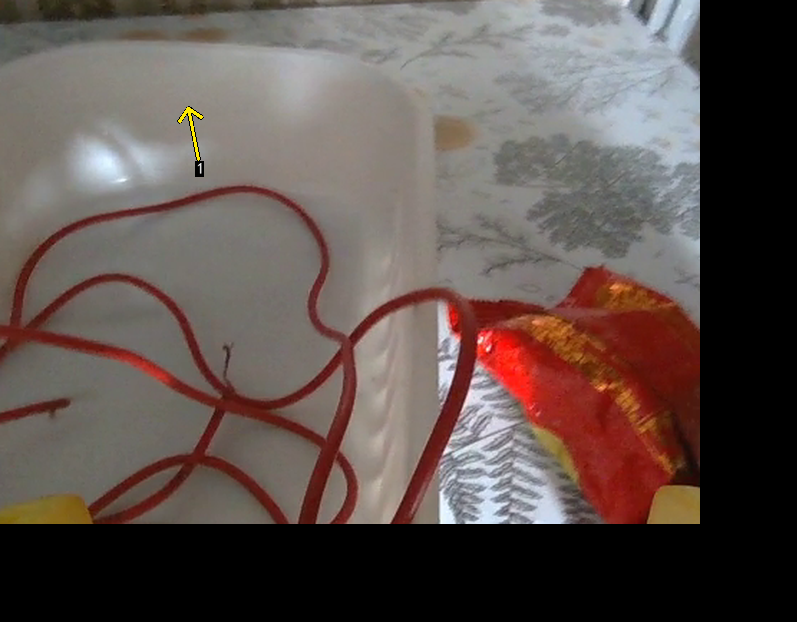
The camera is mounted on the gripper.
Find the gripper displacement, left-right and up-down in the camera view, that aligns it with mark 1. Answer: 0.072 meters to the left and 0.049 meters up in the gripper's own frame.
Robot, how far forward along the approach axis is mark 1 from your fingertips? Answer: Still 0.172 meters.
